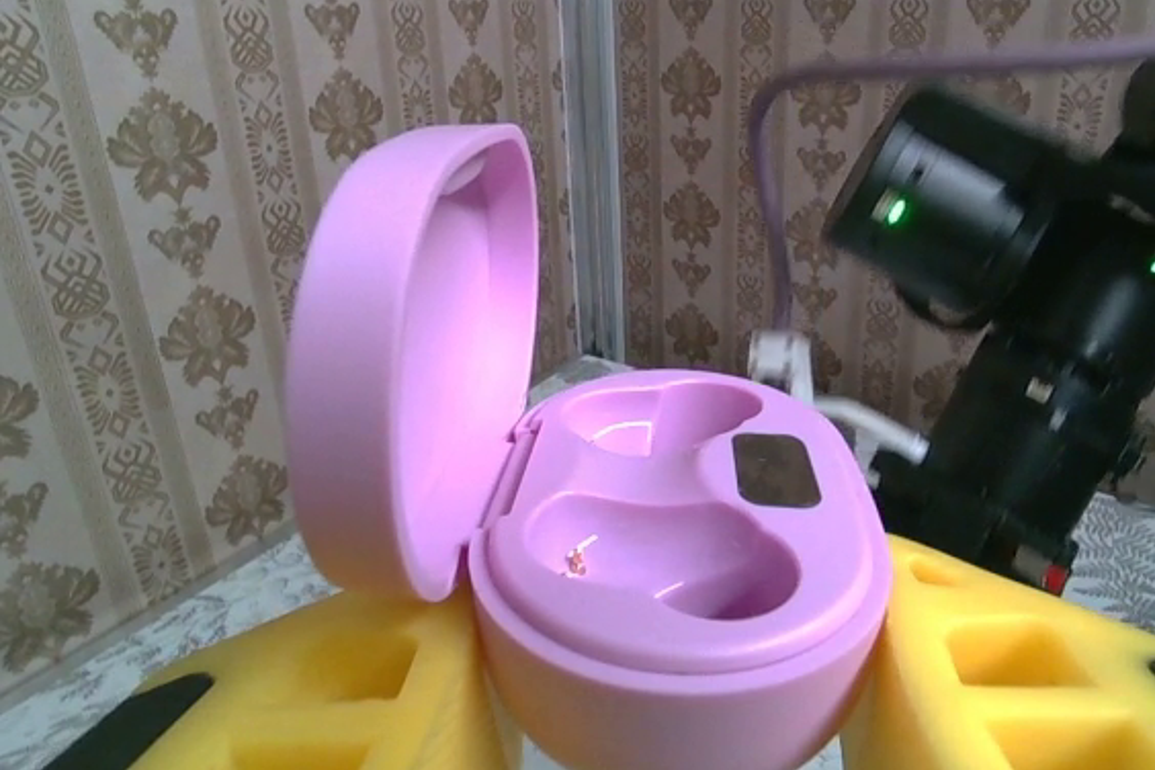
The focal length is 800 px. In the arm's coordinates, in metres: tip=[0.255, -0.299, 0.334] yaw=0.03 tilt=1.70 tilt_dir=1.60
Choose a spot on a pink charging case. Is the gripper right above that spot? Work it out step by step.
Pink charging case: pixel (687, 564)
Spot straight below the gripper: (677, 579)
Offset right in the image ≈ 0.001 m
Offset up in the image ≈ -0.014 m
Image right, in the arm's axes = (cos(yaw), sin(yaw)) = (cos(0.03), sin(0.03)) = (1.000, 0.030)
Image up, in the arm's axes = (-sin(yaw), cos(yaw)) = (-0.030, 1.000)
Move = offset right × image right + offset up × image up = 0.001 × (1.000, 0.030) + (-0.014) × (-0.030, 1.000) = (0.001, -0.014) m
Target = tip + move = (0.255, -0.299) + (0.001, -0.014) = (0.256, -0.313) m
Distance to move = √(0.001² + (-0.014)²) = 0.014 m
Lined up (within 0.02 m)? 0.014 < 0.02, so yes
